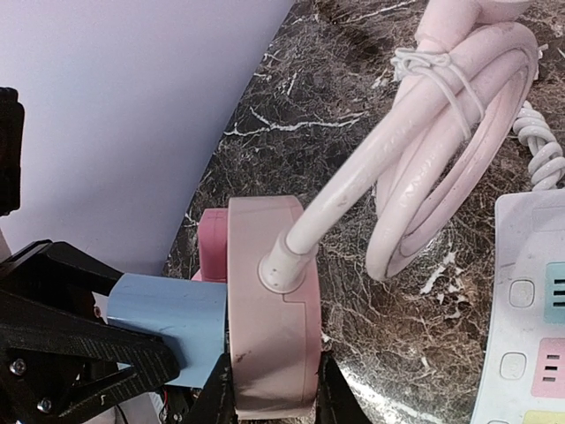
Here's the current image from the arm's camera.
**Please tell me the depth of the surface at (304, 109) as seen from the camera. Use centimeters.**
It's 36.7 cm away.

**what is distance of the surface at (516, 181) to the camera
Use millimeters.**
167 mm, roughly.

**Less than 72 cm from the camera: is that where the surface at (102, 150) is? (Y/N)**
Y

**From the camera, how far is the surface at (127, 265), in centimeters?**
The depth is 53.9 cm.

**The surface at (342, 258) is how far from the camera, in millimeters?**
I'd say 265 mm.

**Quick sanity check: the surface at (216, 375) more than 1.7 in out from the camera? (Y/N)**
Y

